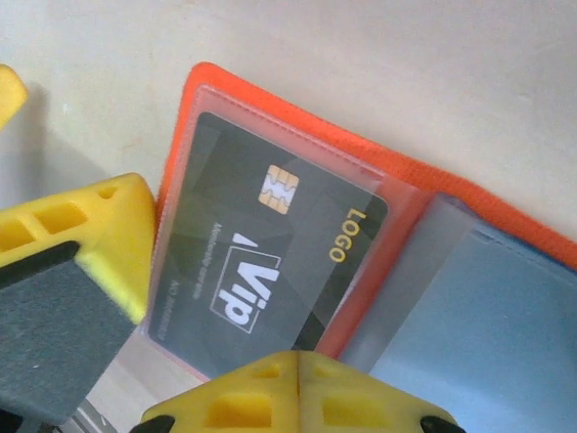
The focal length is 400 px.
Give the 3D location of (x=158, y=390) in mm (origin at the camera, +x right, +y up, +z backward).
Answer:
(-62, -83, -189)

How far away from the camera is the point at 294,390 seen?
7.2 centimetres

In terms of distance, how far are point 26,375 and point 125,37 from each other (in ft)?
0.37

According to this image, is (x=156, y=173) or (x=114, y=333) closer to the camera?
(x=114, y=333)

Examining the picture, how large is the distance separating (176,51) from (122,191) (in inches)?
2.09

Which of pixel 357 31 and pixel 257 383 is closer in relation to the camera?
pixel 257 383

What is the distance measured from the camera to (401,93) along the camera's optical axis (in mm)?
97

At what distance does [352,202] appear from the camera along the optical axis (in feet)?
0.33

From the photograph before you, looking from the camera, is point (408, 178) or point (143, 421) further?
point (408, 178)

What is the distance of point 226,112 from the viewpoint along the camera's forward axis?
10.7cm

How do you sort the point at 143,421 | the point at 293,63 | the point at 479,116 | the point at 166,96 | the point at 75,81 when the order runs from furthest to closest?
the point at 75,81
the point at 166,96
the point at 293,63
the point at 479,116
the point at 143,421

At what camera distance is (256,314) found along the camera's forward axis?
120mm

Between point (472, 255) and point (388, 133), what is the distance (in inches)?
1.41

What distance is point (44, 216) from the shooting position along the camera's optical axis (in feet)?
0.33

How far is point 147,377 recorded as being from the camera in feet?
0.63

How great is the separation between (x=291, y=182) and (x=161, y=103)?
67mm

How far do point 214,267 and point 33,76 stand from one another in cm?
13.8

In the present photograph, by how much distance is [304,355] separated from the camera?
3.39 inches

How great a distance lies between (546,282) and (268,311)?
0.07 m

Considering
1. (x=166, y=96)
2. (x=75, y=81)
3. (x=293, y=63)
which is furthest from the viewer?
(x=75, y=81)

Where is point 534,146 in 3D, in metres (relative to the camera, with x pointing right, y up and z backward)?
(0.052, 0.015, -0.084)

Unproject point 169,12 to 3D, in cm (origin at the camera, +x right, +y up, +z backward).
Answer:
(-3.8, 6.6, -13.1)

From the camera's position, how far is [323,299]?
0.11m
